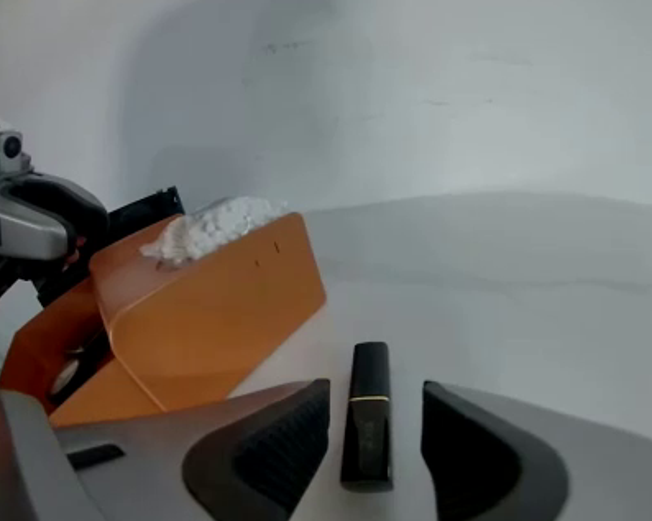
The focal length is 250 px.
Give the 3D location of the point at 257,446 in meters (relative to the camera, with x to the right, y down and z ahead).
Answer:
(-0.021, 0.051, 0.061)

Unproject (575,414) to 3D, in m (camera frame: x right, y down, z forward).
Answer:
(0.123, 0.081, 0.075)

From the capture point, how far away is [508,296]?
16.3 centimetres

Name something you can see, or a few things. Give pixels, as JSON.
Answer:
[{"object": "gold band", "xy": [368, 398]}]

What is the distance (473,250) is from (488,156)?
0.298m

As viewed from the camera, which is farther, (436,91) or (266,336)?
(436,91)

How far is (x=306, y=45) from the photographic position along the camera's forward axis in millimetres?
361

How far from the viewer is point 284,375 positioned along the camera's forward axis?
15.4 cm

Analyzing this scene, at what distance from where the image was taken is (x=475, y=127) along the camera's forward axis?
0.383 metres

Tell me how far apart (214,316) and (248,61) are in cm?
46.3

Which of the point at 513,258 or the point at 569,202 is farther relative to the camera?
the point at 569,202

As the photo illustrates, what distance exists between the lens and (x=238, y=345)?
0.155 m

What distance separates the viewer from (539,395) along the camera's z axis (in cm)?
9.2

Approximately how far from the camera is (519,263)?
19.7 cm

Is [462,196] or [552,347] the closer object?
[552,347]

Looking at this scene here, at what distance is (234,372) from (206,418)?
91 mm

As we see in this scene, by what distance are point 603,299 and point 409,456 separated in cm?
19.5

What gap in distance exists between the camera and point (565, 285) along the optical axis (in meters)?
0.152
